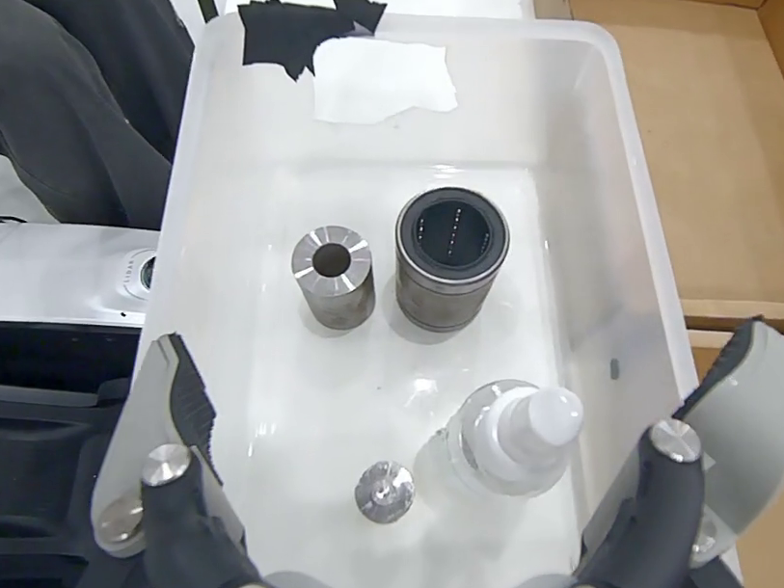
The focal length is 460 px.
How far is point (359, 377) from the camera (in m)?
0.255
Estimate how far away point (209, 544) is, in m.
0.072
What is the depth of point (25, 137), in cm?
48.9
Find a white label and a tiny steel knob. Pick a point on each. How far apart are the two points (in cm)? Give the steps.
White label: pixel (381, 80), depth ≈ 24.3 cm
Tiny steel knob: pixel (381, 489), depth ≈ 18.9 cm
Offset in the image plane ≈ 19.6 cm
Depth offset = 24.3 - 18.9 = 5.4 cm
Straight-line distance = sqrt(offset in the image plane^2 + depth offset^2) = sqrt(19.6^2 + 5.4^2) = 20.3 cm
